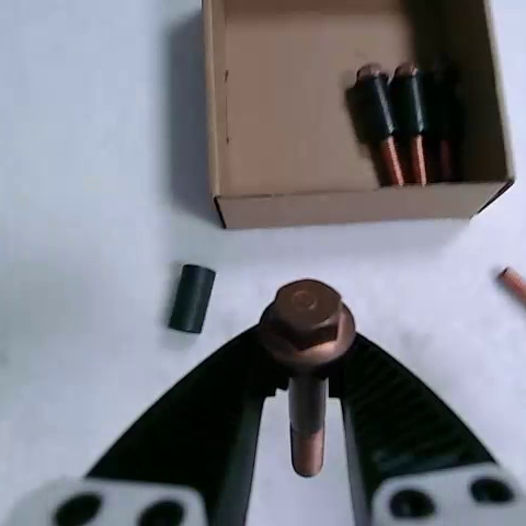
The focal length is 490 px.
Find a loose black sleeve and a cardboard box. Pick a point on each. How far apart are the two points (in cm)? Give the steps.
Loose black sleeve: at (191, 296), depth ≈ 28.5 cm
Cardboard box: at (351, 206), depth ≈ 28.7 cm
Gap in the image plane ≈ 10.6 cm
Depth gap = 28.7 - 28.5 = 0.2 cm
Distance = √(gap in the image plane² + depth gap²) = √(10.6² + 0.2²) = 10.6 cm
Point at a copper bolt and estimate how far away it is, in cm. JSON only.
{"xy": [304, 317], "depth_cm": 11.3}
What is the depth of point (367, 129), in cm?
32.5
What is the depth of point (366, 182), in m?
0.32
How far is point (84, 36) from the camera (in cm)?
32.9
